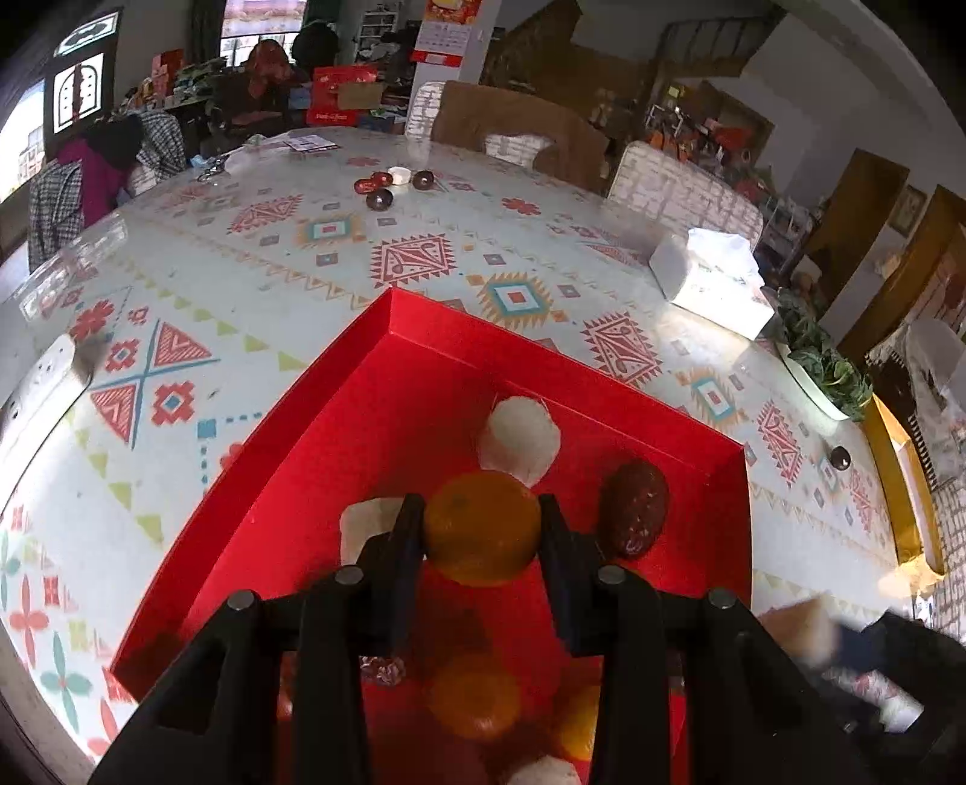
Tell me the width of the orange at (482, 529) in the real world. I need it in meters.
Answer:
0.034
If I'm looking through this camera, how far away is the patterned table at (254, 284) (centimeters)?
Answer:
22.8
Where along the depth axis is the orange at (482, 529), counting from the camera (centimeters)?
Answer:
9.9
